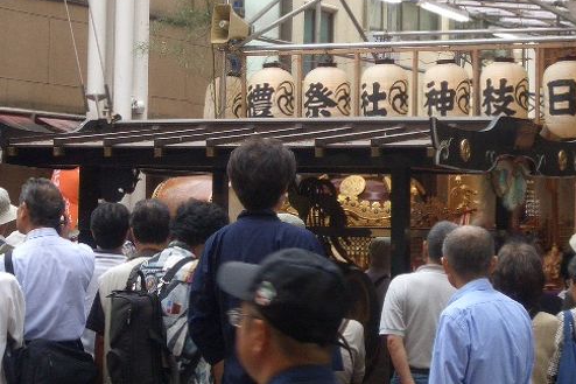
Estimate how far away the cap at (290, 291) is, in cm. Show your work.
Opposite edges: (218, 287), (345, 287)
Actual size: about 24.6 cm
Size in pixels = 345 - 218 = 127 px
Focal length: about 1920 px
Distance = focal length * actual size / size in pixels = 1920 * 24.6 / 127 = 371.9 cm
